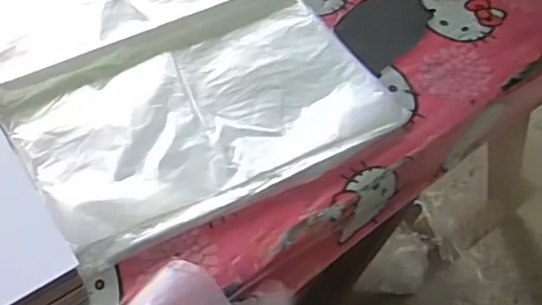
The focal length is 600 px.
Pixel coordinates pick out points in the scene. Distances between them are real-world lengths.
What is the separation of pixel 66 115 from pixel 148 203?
0.130m

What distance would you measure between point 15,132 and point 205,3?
24.3cm

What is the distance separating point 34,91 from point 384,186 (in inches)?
13.08

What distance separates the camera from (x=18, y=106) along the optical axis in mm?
545

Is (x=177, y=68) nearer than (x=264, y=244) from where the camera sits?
No

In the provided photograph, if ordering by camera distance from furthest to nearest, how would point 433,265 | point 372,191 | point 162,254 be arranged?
point 433,265, point 372,191, point 162,254

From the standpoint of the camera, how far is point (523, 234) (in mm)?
1523

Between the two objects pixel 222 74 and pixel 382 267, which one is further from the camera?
pixel 382 267

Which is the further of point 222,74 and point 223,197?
point 222,74

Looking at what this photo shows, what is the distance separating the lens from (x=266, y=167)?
20.26 inches

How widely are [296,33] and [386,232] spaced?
404mm

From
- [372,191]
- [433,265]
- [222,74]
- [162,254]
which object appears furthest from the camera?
[433,265]

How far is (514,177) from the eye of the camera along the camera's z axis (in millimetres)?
1238

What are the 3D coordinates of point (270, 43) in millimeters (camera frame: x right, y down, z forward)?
(-2, -108, 612)

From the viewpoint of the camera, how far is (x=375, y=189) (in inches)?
20.48

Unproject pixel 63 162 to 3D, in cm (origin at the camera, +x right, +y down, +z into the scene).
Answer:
(-18.2, 0.8, 51.0)

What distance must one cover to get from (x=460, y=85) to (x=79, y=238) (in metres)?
0.371

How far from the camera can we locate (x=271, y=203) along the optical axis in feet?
1.642

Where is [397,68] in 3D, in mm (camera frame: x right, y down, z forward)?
(118, -79, 604)

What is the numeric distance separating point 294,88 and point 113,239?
0.732ft

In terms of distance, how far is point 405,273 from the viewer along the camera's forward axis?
3.524ft

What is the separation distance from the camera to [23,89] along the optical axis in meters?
0.553

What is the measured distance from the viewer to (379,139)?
0.543 metres
